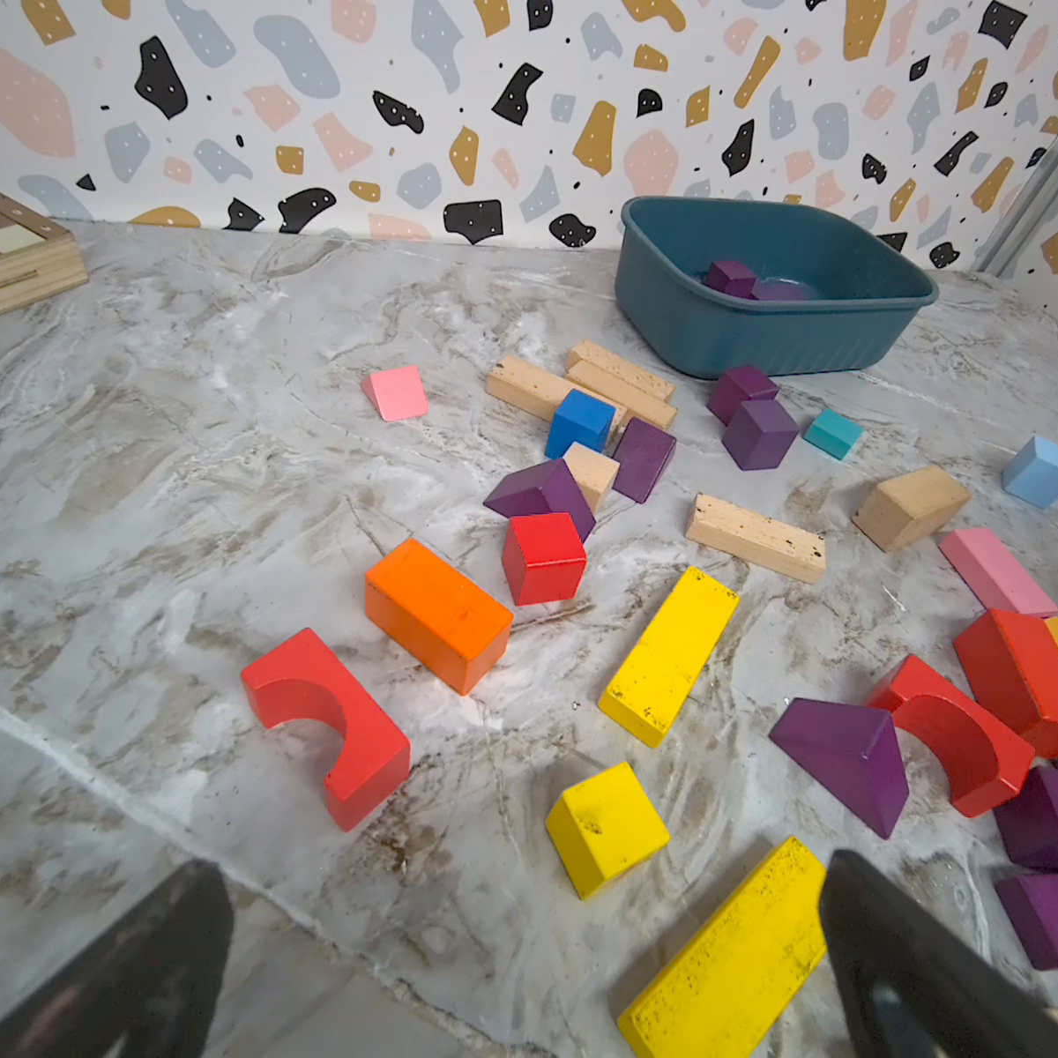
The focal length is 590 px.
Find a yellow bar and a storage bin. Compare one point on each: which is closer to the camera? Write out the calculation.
Yellow bar: pixel (724, 951), depth ~ 18.8 cm
Storage bin: pixel (770, 345), depth ~ 43.0 cm
Depths: 18.8 < 43.0
Closer: yellow bar
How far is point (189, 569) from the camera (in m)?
0.255
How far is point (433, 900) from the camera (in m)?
0.195
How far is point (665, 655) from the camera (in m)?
0.255
